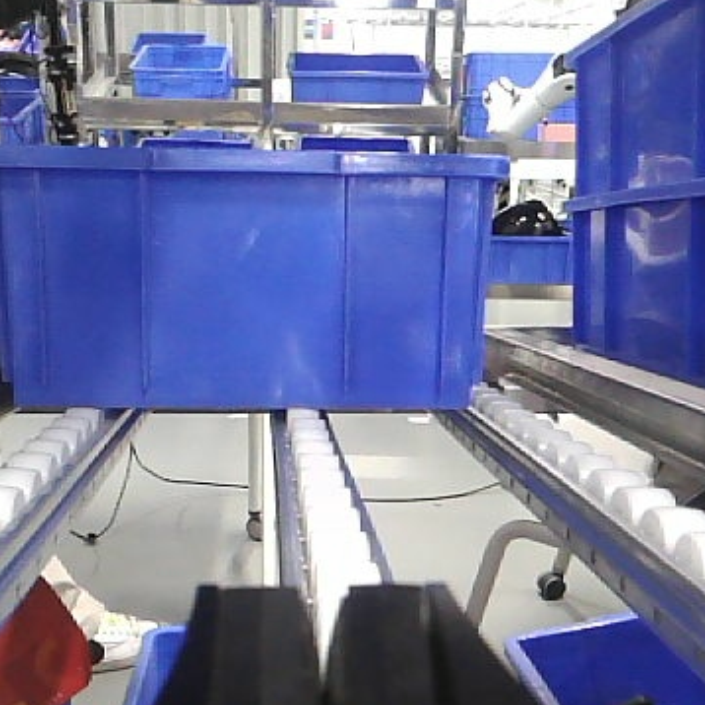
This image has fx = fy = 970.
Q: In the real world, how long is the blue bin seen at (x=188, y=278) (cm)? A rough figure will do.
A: 33cm
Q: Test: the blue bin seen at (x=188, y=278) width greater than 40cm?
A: Nope
